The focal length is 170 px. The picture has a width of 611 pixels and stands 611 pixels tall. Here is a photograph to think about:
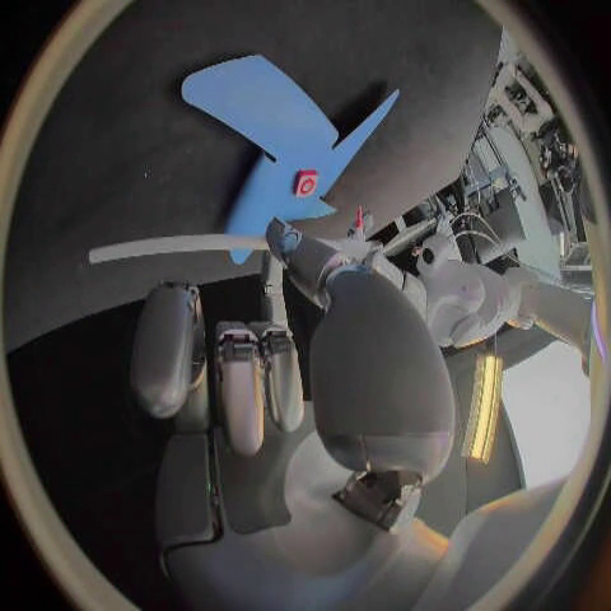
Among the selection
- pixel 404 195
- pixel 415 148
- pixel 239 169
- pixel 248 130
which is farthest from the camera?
pixel 404 195

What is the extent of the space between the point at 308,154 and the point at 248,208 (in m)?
0.077

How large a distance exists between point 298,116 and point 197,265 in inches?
9.98

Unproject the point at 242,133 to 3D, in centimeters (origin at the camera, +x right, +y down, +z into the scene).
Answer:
(-4.4, -10.3, 10.0)

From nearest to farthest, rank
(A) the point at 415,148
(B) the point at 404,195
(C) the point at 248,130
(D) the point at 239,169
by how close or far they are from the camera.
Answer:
(C) the point at 248,130, (D) the point at 239,169, (A) the point at 415,148, (B) the point at 404,195

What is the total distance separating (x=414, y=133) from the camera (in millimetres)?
184

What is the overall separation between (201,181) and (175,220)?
56 mm

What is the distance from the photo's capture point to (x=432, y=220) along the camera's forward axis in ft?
3.688

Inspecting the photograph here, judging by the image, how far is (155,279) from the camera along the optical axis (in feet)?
0.753

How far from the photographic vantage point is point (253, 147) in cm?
13.7

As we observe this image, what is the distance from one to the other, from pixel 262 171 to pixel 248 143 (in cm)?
2.8

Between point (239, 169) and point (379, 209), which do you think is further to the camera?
point (379, 209)

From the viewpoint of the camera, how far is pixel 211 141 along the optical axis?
11.0 cm

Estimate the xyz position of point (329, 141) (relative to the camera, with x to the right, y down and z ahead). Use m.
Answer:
(0.028, -0.131, 0.143)

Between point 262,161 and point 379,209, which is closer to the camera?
point 262,161

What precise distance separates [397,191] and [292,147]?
0.355 metres

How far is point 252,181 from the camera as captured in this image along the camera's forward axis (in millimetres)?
148

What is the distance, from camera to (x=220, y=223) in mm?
214

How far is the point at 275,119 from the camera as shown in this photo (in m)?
0.104

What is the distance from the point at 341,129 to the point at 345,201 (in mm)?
169

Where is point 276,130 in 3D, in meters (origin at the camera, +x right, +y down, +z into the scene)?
(-0.020, -0.114, 0.113)

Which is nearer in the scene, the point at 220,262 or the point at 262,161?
the point at 262,161

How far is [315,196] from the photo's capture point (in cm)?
21.0
